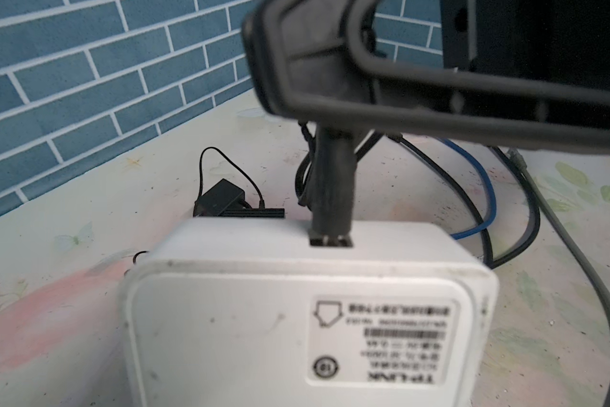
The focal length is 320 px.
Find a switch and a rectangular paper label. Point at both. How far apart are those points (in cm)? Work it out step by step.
Switch: at (294, 368), depth: about 5.6 cm
Rectangular paper label: at (384, 341), depth: about 5.4 cm
Gap in the image plane: about 1.6 cm
Depth gap = 5.6 - 5.4 = 0.2 cm
Distance = sqrt(gap in the image plane^2 + depth gap^2) = sqrt(1.6^2 + 0.2^2) = 1.6 cm
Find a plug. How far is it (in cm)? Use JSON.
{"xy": [333, 189], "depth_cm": 5.7}
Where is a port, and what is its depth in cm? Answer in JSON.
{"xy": [331, 243], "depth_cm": 5.9}
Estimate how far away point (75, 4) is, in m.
0.400
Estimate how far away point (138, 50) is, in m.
0.479
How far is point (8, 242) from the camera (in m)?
0.370
